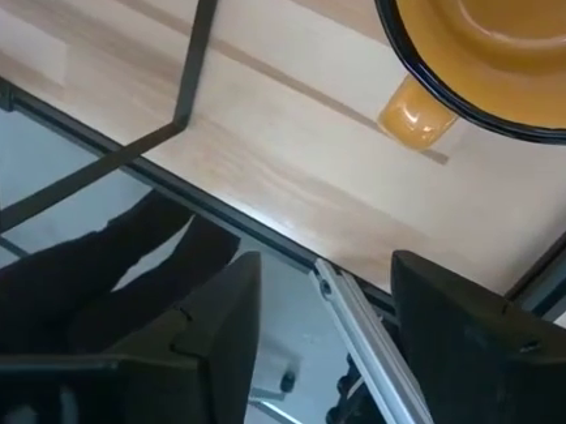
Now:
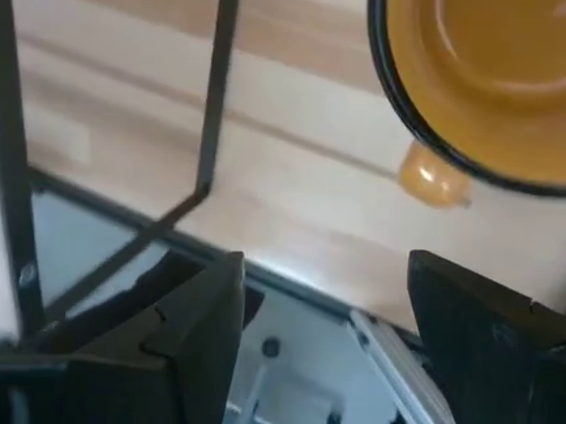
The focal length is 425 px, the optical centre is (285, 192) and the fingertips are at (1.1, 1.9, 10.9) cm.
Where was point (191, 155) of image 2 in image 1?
[171, 84]
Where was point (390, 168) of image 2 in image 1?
[375, 118]
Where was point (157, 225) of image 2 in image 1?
[124, 150]
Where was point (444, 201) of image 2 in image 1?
[422, 141]
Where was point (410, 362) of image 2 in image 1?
[369, 313]
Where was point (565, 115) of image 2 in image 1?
[561, 72]
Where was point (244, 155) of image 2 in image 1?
[228, 90]
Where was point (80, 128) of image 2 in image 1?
[57, 43]
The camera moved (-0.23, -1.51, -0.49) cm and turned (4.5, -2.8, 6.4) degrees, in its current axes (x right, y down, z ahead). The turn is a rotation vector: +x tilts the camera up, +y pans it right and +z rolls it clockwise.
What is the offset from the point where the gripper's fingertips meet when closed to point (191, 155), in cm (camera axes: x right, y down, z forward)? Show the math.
Same point in image 1: (171, 84)
Lens distortion: small
Corrected for the turn = (171, 84) rotated by (-4.5, 2.8, -6.4) degrees = (185, 132)
Parallax in y = 132 - 155 = -23 px
Pixels from centre = 132 - 192 = -60 px
Depth = (focal length * move down - pixels from centre * move ahead) / parallax = (425 * (-1.51) - (-60) * (-0.49)) / (-23) = (-641.75 - 29.4) / (-23) = -671.15 / (-23) = 29.2 cm
Right of the camera = (x - centre x) * depth / focal length = (191 - 285) * 29.2 / 425 = -6.5 cm
Down from the camera = (y - centre y) * depth / focal length = (155 - 192) * 29.2 / 425 = -2.5 cm
From the fingertips = (right, down, depth) - fingertips = (-6.5, -2.5, 29.2) - (1.1, 1.9, 10.9) = (-7.6, -4.4, 18.3) cm
Would the fingertips close on that exact spot? no
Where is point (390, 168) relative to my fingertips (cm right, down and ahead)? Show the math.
Same point in image 1: (375, 118)
Lens distortion: small
Corrected for the turn = (375, 118) rotated by (-4.5, 2.8, -6.4) degrees = (389, 141)
Parallax in y = 141 - 168 = -27 px
Pixels from centre = 141 - 192 = -51 px
Depth = (focal length * move down - pixels from centre * move ahead) / parallax = (425 * (-1.51) - (-51) * (-0.49)) / (-27) = (-641.75 - 24.99) / (-27) = -666.74 / (-27) = 24.7 cm
Right of the camera = (x - centre x) * depth / focal length = (390 - 285) * 24.7 / 425 = 6.1 cm
Down from the camera = (y - centre y) * depth / focal length = (168 - 192) * 24.7 / 425 = -1.4 cm
From the fingertips = (right, down, depth) - fingertips = (6.1, -1.4, 24.7) - (1.1, 1.9, 10.9) = (5.0, -3.3, 13.8) cm
Would the fingertips close on that exact spot? no
